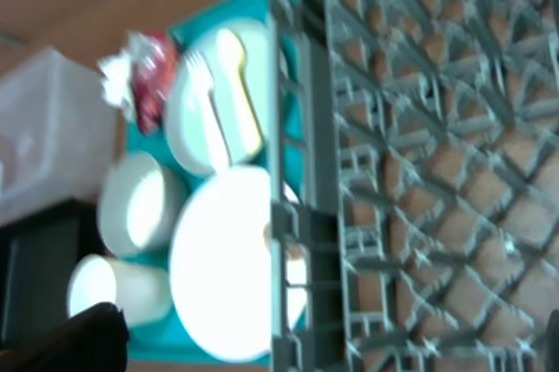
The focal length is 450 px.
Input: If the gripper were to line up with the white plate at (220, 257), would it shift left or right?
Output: Left
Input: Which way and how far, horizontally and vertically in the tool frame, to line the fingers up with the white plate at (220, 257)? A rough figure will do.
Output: Left by 5in and down by 9in
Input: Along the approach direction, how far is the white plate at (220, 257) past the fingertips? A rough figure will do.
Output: 13in
